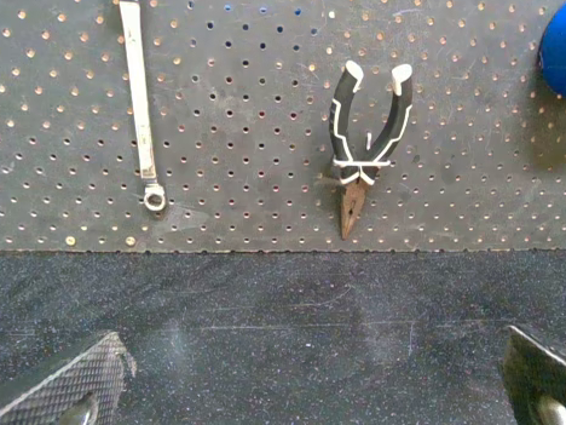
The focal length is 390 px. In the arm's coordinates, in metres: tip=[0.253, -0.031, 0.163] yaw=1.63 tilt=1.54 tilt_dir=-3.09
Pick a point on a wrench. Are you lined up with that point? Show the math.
Wrench: at (156, 190)
Spot straight below the gripper: below the picture
Gap right in the picture ≈ -0.132 m
Gap up in the picture ≈ 0.225 m
Picture right, in the arm's axes = (cos(yaw), sin(yaw)) = (cos(1.63), sin(1.63)) = (-0.059, 0.998)
Picture up, in the arm's axes = (-sin(yaw), cos(yaw)) = (-0.998, -0.059)
Move = gap right * picture right + gap up * picture up = -0.132 * (-0.059, 0.998) + 0.225 * (-0.998, -0.059) = (-0.217, -0.145) m
Goal = tip + move = (0.253, -0.031) + (-0.217, -0.145) = (0.036, -0.176) m
Distance to move = sqrt((-0.217)^2 + (-0.145)^2) = 0.261 m
Lined up (within 0.02 m)? 0.261 >= 0.02, so no
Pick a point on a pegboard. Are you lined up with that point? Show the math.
Pegboard: at (530, 170)
Spot straight below the gripper: below the picture
Gap right in the picture ≈ 0.205 m
Gap up in the picture ≈ 0.288 m
Picture right, in the arm's axes = (cos(yaw), sin(yaw)) = (cos(1.63), sin(1.63)) = (-0.059, 0.998)
Picture up, in the arm's axes = (-sin(yaw), cos(yaw)) = (-0.998, -0.059)
Move = gap right * picture right + gap up * picture up = 0.205 * (-0.059, 0.998) + 0.288 * (-0.998, -0.059) = (-0.300, 0.188) m
Goal = tip + move = (0.253, -0.031) + (-0.300, 0.188) = (-0.047, 0.157) m
Distance to move = sqrt((-0.300)^2 + 0.188^2) = 0.354 m
Lined up (within 0.02 m)? 0.354 >= 0.02, so no
